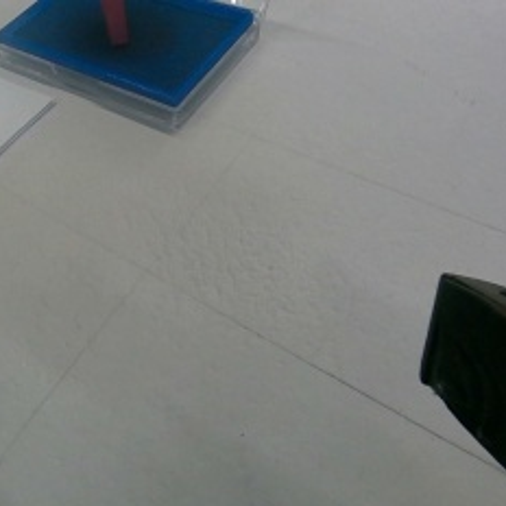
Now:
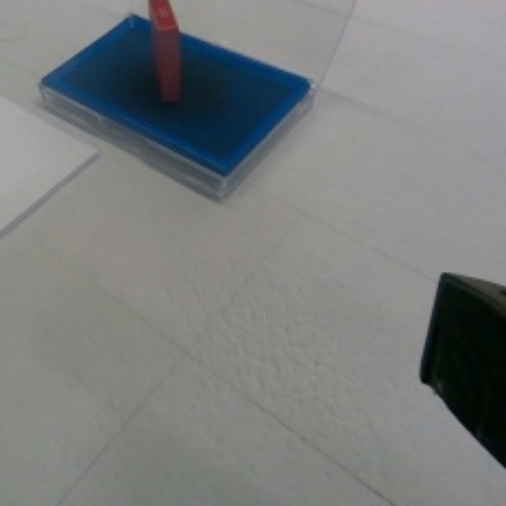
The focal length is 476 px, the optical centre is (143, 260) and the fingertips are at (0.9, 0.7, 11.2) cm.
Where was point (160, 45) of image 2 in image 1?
out of view
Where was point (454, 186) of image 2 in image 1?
[397, 98]
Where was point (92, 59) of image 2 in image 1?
[41, 12]
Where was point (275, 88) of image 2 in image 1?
[220, 21]
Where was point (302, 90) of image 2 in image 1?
[246, 21]
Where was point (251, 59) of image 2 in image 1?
out of view
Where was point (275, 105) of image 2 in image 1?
[221, 37]
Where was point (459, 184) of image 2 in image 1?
[401, 96]
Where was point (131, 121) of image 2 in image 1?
[84, 66]
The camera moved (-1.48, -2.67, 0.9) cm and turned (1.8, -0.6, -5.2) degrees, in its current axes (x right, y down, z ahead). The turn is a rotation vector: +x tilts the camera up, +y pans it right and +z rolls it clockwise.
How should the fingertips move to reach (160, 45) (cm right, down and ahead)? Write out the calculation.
In image 1: out of view, so can't triangulate
Estimated depth ≈ 23.1 cm
Right of the camera = (x − centre x) × depth ÷ focal length = (160 − 143) × 23.1 ÷ 476 = 0.8 cm
Down from the camera = (y − centre y) × depth ÷ focal length = (45 − 260) × 23.1 ÷ 476 = -10.4 cm
Offset = (right, down, depth) − fingertips = (0.8, -10.4, 23.1) − (0.9, 0.7, 11.2) = (-0.1, -11.1, 11.9) cm
Between the fingers? no
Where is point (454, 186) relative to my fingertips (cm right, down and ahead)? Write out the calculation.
In image 1: (397, 98)
Lens distortion: small
With the camera's turn undone = (397, 98) rotated by (-1.8, 0.6, 5.2) degrees = (414, 137)
Disparity in y = 137 − 186 = -49 px
Pixels from centre = 137 − 260 = -123 px
Depth = (focal length × move down − pixels from centre × move ahead) ÷ disparity = (476 × (-2.67) − (-123) × 0.9) ÷ (-49) = (-1270.92 − (-110.7)) ÷ (-49) = -1160.22 ÷ (-49) = 23.7 cm
Right of the camera ≈ 15.7 cm
Down from the camera ≈ -3.8 cm
Offset = (right, down, depth) − fingertips = (15.7, -3.8, 23.7) − (0.9, 0.7, 11.2) = (14.8, -4.5, 12.5) cm
Between the fingers? no
